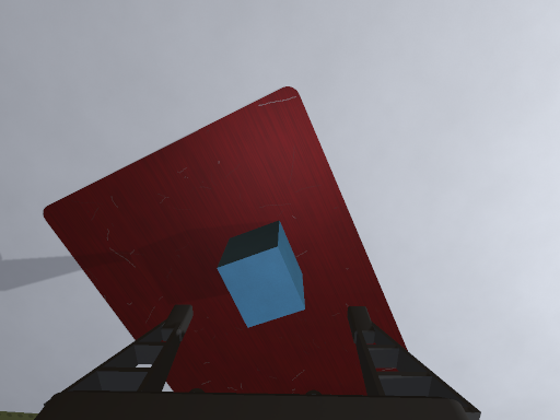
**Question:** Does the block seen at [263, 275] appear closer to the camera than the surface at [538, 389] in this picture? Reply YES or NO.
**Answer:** YES.

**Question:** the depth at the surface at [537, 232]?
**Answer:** Approximately 257 mm.

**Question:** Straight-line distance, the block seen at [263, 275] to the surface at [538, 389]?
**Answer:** Approximately 309 mm.

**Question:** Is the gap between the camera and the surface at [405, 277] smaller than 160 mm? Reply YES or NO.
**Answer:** NO.

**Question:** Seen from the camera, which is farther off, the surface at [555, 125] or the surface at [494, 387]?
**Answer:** The surface at [494, 387].

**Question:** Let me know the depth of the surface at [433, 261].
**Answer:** Approximately 268 mm.

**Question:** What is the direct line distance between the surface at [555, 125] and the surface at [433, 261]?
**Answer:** Approximately 132 mm.

